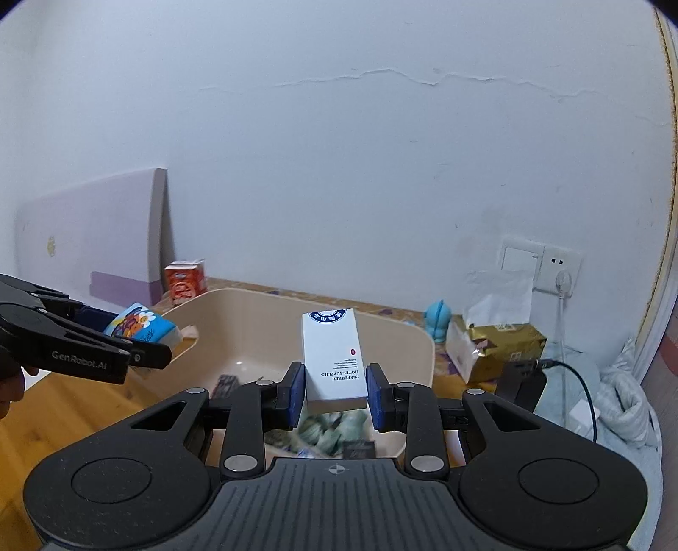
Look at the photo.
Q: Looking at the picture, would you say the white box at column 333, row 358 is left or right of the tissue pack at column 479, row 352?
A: left
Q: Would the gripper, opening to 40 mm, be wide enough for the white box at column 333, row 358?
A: Yep
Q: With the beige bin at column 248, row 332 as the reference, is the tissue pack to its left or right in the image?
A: right
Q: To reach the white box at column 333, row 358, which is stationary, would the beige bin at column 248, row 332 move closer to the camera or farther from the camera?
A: closer
